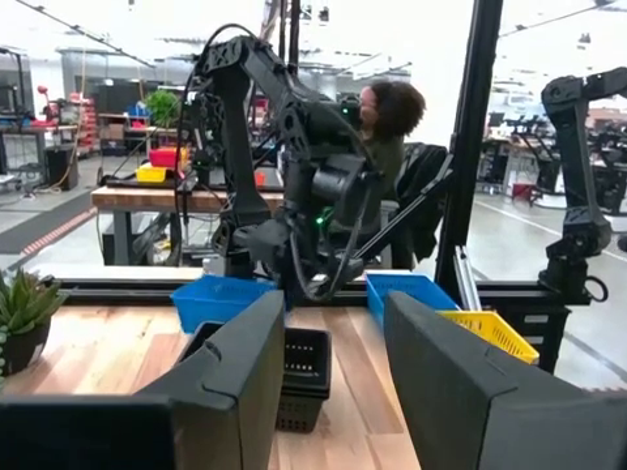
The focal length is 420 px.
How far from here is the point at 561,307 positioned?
785 mm

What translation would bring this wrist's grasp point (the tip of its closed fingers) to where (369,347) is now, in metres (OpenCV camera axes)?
(0.071, 0.139, 0.487)

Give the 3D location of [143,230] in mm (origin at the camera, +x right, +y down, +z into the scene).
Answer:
(-802, -21, 1964)

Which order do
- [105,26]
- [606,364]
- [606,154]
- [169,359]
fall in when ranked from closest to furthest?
[169,359] → [606,364] → [105,26] → [606,154]

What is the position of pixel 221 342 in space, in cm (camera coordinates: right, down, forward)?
(-1.6, 1.9, 7.4)

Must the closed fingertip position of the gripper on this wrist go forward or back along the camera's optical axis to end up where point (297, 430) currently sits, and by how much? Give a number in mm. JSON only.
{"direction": "forward", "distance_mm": 314}

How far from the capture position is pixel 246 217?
0.67 m

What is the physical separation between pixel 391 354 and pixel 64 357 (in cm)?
55.4

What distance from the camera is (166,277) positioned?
30.33 inches

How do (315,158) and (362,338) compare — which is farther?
(362,338)

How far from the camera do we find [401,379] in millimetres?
91

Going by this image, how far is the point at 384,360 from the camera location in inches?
22.40

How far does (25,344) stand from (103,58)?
4.91m

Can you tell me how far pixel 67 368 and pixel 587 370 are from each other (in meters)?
2.51

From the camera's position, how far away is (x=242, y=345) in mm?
73

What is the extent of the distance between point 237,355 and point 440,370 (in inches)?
1.38

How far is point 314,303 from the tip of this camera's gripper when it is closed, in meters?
0.62

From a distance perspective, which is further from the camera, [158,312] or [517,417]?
[158,312]

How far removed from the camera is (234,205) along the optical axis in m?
0.67

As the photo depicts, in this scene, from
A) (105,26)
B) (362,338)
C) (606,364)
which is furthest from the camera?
(105,26)

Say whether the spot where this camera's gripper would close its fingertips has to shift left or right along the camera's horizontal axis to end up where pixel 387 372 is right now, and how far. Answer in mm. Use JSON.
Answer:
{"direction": "right", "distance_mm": 87}

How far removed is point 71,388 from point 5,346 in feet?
0.28

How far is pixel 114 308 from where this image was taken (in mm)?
661

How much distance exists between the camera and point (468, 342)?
0.08m

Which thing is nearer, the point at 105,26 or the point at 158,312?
the point at 158,312

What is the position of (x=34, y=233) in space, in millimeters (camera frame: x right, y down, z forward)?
(-2359, -17, 3486)

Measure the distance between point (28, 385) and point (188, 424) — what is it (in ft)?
1.79
